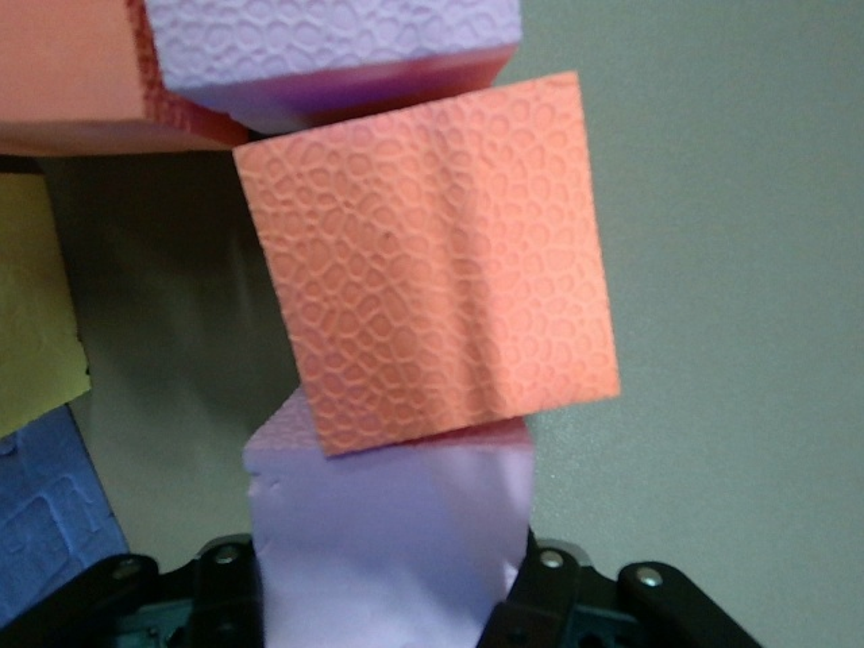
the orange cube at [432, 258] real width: 0.06m
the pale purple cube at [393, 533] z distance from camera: 0.11m
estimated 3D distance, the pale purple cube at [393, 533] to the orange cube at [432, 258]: 0.06m
